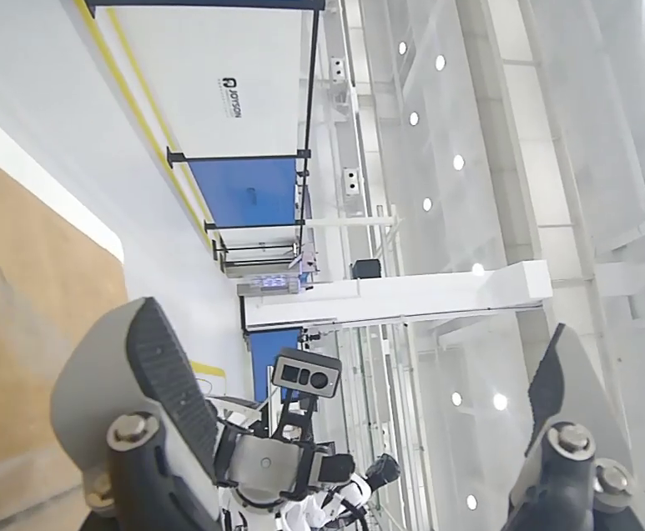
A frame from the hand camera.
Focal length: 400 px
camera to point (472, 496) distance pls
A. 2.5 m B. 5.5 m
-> B.
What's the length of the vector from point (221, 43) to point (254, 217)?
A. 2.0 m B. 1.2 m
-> A.
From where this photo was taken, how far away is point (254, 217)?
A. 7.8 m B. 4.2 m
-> B.
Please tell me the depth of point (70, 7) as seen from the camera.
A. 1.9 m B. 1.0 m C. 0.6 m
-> A.
